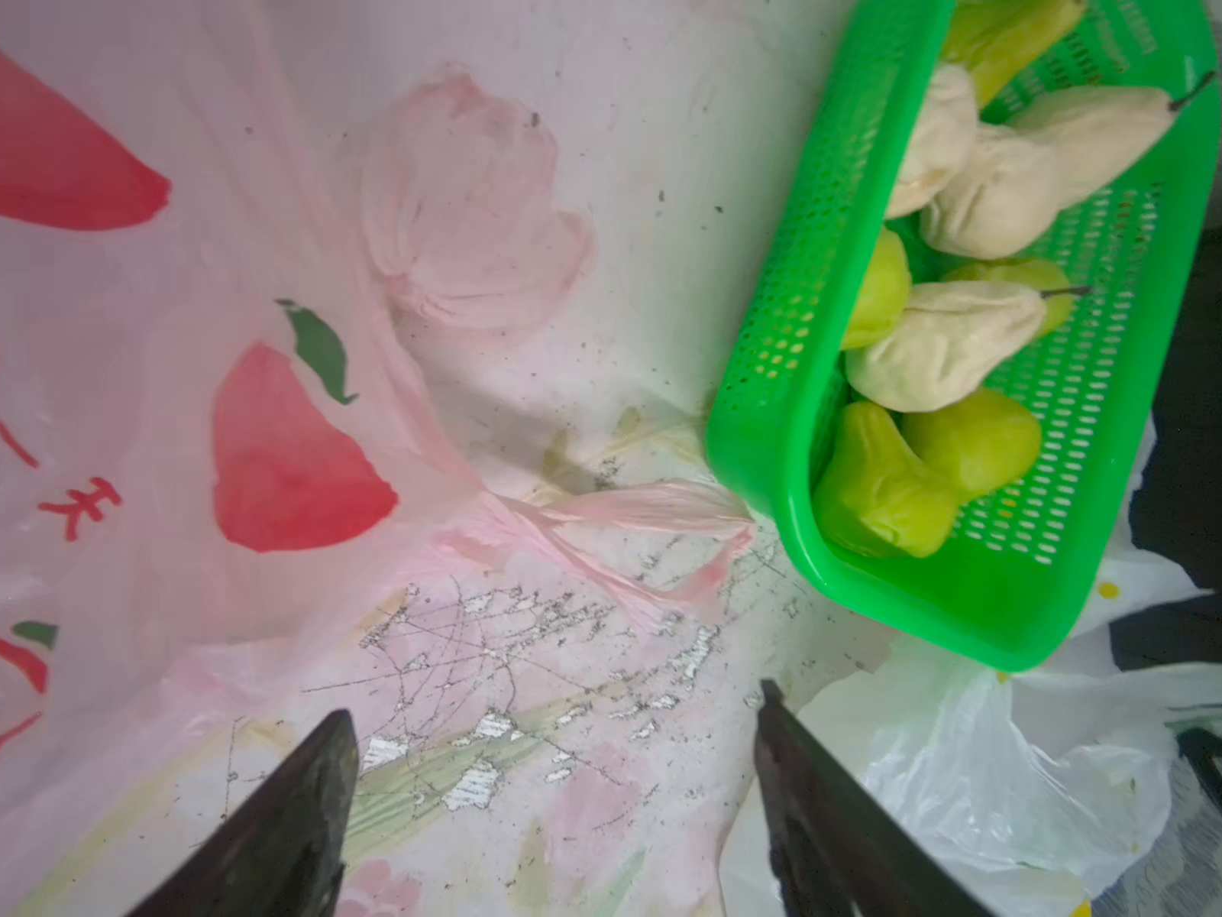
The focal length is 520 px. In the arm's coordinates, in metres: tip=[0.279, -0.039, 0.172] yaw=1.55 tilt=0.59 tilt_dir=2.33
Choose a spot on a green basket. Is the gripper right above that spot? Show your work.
Green basket: at (992, 600)
Where the gripper would land: (410, 540)
Error right in the image ~ 0.332 m
Error up in the image ~ -0.054 m
Image right, in the arm's axes = (cos(yaw), sin(yaw)) = (cos(1.55), sin(1.55)) = (0.021, 1.000)
Image up, in the arm's axes = (-sin(yaw), cos(yaw)) = (-1.000, 0.021)
Move = error right * image right + error up * image up = 0.332 * (0.021, 1.000) + (-0.054) * (-1.000, 0.021) = (0.061, 0.331) m
Goal = tip + move = (0.279, -0.039) + (0.061, 0.331) = (0.340, 0.292) m
Length of the move = sqrt(0.061**2 + 0.331**2) = 0.337 m
Lined up (within 0.02 m)? 0.337 >= 0.02, so no
